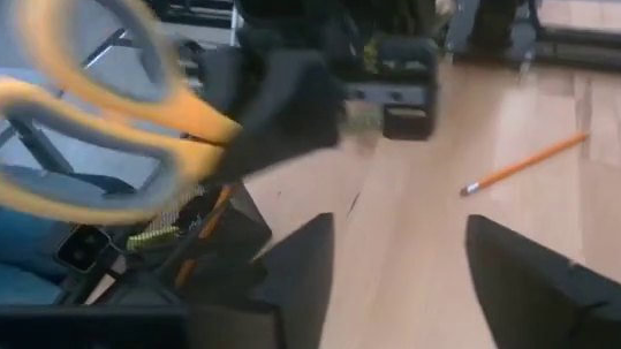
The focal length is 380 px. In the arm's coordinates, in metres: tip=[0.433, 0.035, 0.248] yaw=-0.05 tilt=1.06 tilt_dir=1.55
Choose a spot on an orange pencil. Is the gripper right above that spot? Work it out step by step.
Orange pencil: pixel (580, 137)
Where the gripper would land: below the picture
Gap right in the picture ~ 0.236 m
Gap up in the picture ~ 0.273 m
Picture right, in the arm's axes = (cos(yaw), sin(yaw)) = (cos(-0.05), sin(-0.05)) = (0.999, -0.050)
Picture up, in the arm's axes = (-sin(yaw), cos(yaw)) = (0.050, 0.999)
Move = gap right * picture right + gap up * picture up = 0.236 * (0.999, -0.050) + 0.273 * (0.050, 0.999) = (0.249, 0.261) m
New position = tip + move = (0.433, 0.035) + (0.249, 0.261) = (0.682, 0.296) m
Distance to move = sqrt(0.249**2 + 0.261**2) = 0.361 m
Lined up (within 0.02 m)? 0.361 >= 0.02, so no
